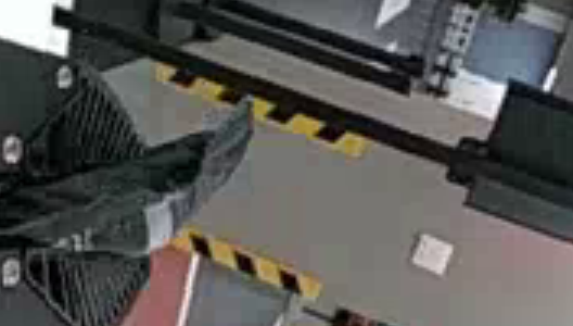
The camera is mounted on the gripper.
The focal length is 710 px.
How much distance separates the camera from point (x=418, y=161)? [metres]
2.34 m
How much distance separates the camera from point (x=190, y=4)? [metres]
2.49 m
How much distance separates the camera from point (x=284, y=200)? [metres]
2.52 m
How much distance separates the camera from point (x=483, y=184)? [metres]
1.60 m
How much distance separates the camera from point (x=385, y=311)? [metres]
2.53 m
